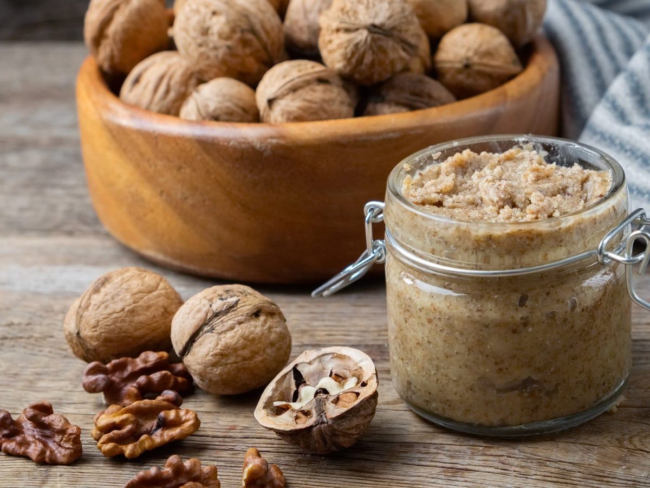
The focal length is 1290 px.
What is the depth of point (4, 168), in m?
0.632
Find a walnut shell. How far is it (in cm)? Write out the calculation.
Position in the image: (321, 403)
Opposite edges: (262, 425), (376, 373)
Span in the image = sqrt((376 - 262)**2 + (425 - 373)**2) = 125 px
Real span ~ 3.7 cm
Distance = focal length * real span / span in the image = 1290 * 3.7 / 125 = 38.2 cm
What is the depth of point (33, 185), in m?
0.610
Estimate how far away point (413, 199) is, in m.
0.392
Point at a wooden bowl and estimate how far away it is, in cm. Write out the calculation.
Position in the image: (272, 173)
Opposite edges: (93, 203), (554, 128)
Span in the image = sqrt((554 - 93)**2 + (203 - 128)**2) = 467 px
Real span ~ 17.5 cm
Distance = focal length * real span / span in the image = 1290 * 17.5 / 467 = 48.3 cm
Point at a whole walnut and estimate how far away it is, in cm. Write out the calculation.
Position in the image: (231, 339)
Opposite edges: (171, 322), (288, 355)
Span in the image = sqrt((288 - 171)**2 + (355 - 322)**2) = 122 px
Real span ~ 3.9 cm
Distance = focal length * real span / span in the image = 1290 * 3.9 / 122 = 41.2 cm
